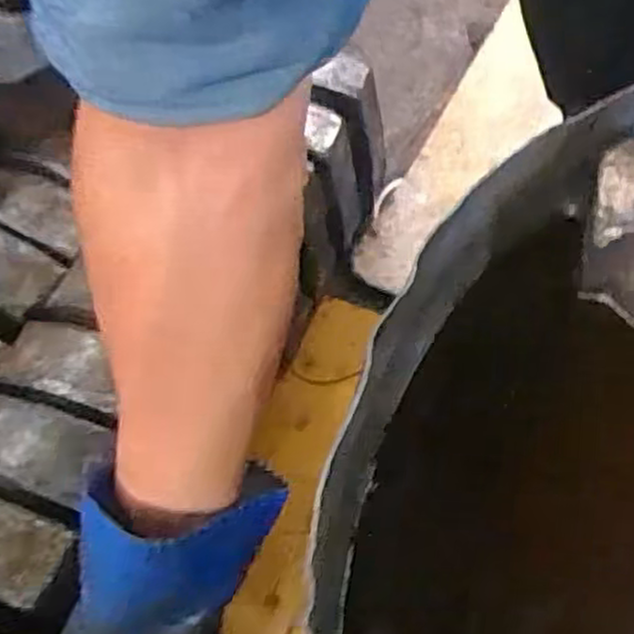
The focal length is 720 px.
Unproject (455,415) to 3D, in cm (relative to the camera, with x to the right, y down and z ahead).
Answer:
(9.0, 6.3, 44.9)

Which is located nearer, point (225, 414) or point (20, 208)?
point (225, 414)

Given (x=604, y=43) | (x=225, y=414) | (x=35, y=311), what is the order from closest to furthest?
(x=225, y=414) → (x=604, y=43) → (x=35, y=311)

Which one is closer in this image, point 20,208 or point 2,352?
point 2,352

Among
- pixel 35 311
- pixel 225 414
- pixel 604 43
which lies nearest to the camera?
pixel 225 414

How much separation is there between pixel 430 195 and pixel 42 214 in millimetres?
439

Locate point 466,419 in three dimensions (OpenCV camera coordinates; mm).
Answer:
(97, 65, 449)

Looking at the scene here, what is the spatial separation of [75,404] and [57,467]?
5.4 cm

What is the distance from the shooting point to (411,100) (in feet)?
3.433

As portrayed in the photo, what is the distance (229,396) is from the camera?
380 mm

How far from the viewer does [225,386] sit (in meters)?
0.376

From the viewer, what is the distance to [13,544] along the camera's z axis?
22.67 inches

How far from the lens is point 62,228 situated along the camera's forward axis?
2.533 feet

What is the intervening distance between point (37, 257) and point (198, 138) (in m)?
0.466

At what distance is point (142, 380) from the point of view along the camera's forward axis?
1.245ft

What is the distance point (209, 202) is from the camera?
323 mm

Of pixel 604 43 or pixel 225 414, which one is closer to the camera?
pixel 225 414

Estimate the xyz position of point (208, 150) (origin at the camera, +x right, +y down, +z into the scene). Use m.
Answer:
(-0.040, -0.067, 0.314)

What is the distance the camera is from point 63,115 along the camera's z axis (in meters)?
0.824

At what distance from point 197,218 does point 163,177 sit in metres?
0.020

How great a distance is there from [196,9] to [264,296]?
0.469 ft

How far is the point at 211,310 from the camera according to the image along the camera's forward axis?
35.0 centimetres

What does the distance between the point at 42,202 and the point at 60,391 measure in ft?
0.768
